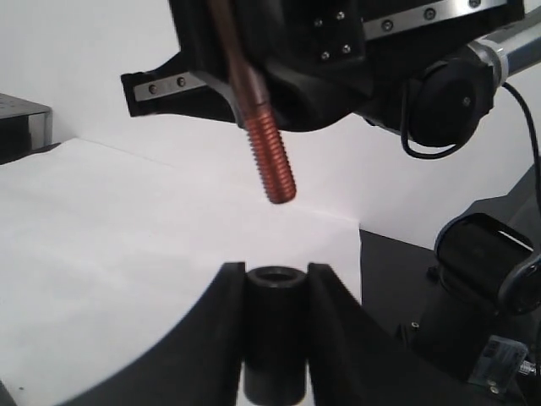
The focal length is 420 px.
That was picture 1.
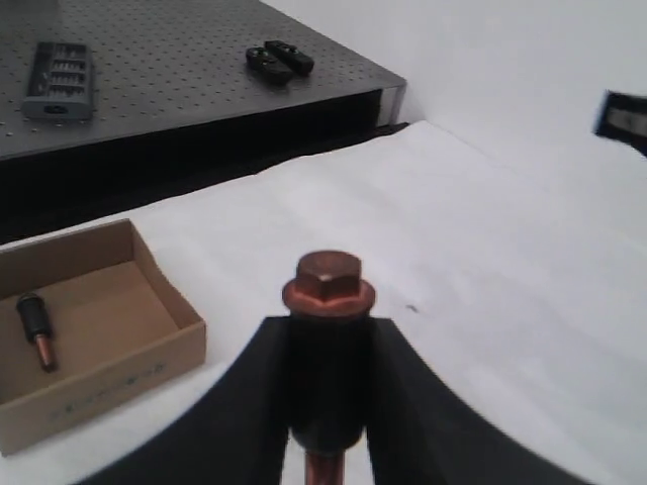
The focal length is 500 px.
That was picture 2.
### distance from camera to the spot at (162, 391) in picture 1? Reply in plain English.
Its depth is about 6.1 centimetres.

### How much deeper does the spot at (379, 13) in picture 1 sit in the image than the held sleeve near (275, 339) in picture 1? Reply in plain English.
Looks like 6.0 centimetres.

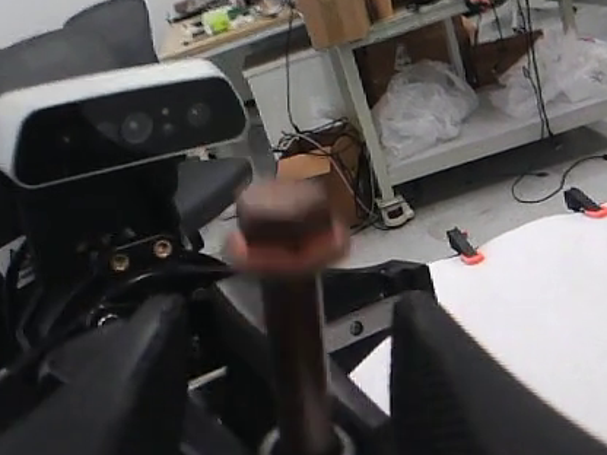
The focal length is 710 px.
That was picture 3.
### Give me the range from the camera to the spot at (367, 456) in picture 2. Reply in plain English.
Depth: 39.9 centimetres.

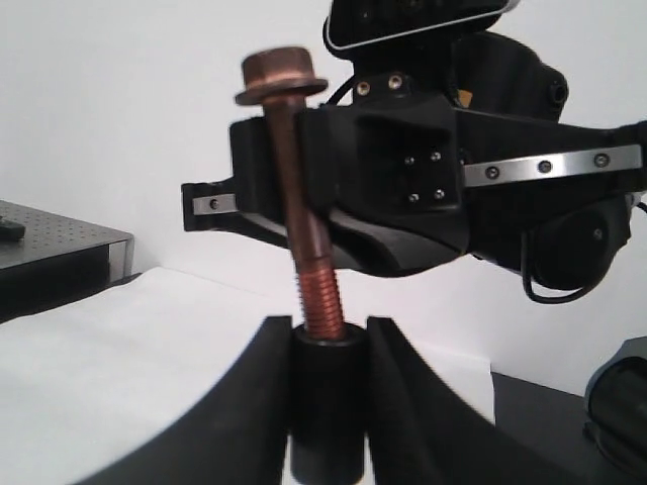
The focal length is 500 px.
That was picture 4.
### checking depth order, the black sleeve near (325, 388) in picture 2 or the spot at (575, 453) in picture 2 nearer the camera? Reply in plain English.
Pretty sure it's the black sleeve near (325, 388) in picture 2.

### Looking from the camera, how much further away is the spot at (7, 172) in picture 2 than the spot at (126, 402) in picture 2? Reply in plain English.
It's 8.8 centimetres deeper.

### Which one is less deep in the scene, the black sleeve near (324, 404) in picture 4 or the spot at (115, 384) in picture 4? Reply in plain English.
The black sleeve near (324, 404) in picture 4 sits closer.

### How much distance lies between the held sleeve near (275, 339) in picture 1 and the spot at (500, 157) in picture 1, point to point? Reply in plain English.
Best guess: 69.3 centimetres.

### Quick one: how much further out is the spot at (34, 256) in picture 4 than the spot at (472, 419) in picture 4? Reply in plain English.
Just about 59.3 centimetres.

